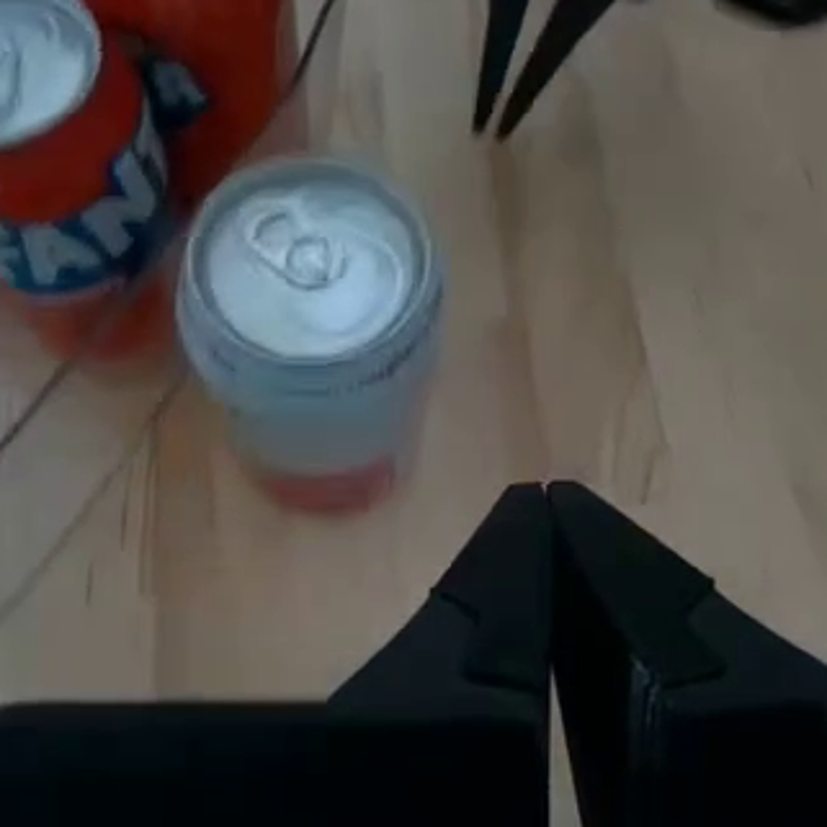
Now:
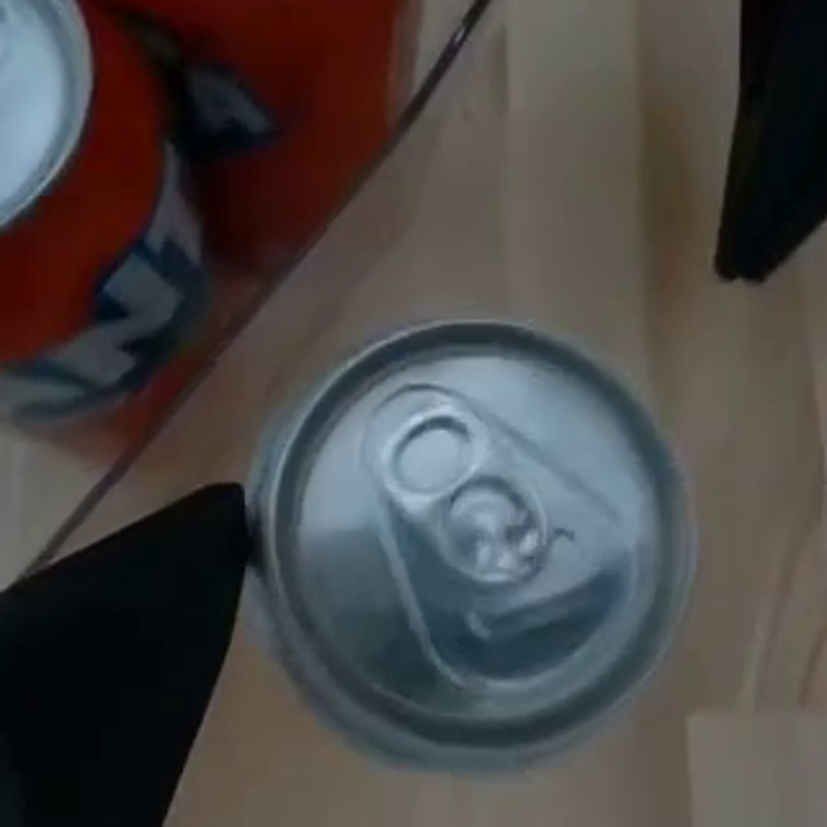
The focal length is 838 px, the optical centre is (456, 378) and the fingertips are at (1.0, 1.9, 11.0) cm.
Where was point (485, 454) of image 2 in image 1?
[306, 228]
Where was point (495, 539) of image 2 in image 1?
[316, 264]
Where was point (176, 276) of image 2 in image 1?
[154, 185]
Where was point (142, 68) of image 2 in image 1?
[127, 57]
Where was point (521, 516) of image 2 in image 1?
[329, 253]
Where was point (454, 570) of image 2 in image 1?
[293, 279]
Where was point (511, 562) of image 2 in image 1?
[324, 273]
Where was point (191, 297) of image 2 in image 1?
[163, 209]
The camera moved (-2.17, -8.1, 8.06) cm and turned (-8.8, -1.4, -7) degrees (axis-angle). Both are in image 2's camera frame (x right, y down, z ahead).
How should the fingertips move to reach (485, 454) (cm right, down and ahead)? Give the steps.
In image 1: (306, 228)
Lens distortion: small
With the camera's turn undone = (306, 228) rotated by (8.8, 1.4, 7) degrees = (349, 75)
Parallax in y = 75 - 454 = -379 px
Pixels from centre = 75 - 378 = -303 px
Depth = (focal length × move down - pixels from centre × move ahead) / parallax = (838 × (-8.1) - (-303) × 8.06) / (-379) = (-6787.8 - (-2442.18)) / (-379) = -4345.62 / (-379) = 11.5 cm
Right of the camera = (x - centre x) × depth / focal length = (485 - 456) × 11.5 / 838 = 0.4 cm
Down from the camera = (y - centre y) × depth / focal length = (454 - 378) × 11.5 / 838 = 1.0 cm
Offset = (right, down, depth) - fingertips = (0.4, 1.0, 11.5) - (1.0, 1.9, 11.0) = (-0.6, -0.9, 0.5) cm
Between the fingers? maybe
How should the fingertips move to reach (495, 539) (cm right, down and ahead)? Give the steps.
In image 1: (316, 264)
Lens distortion: small
With the camera's turn undone = (316, 264) rotated by (8.8, 1.4, 7) degrees = (356, 114)
Parallax in y = 114 - 539 = -425 px
Pixels from centre = 114 - 378 = -264 px
Depth = (focal length × move down - pixels from centre × move ahead) / parallax = (838 × (-8.1) - (-264) × 8.06) / (-425) = (-6787.8 - (-2127.84)) / (-425) = -4659.96 / (-425) = 11.0 cm
Right of the camera = (x - centre x) × depth / focal length = (495 - 456) × 11.0 / 838 = 0.5 cm
Down from the camera = (y - centre y) × depth / focal length = (539 - 378) × 11.0 / 838 = 2.1 cm
Offset = (right, down, depth) - fingertips = (0.5, 2.1, 11.0) - (1.0, 1.9, 11.0) = (-0.5, 0.2, 0.0) cm
Between the fingers? yes
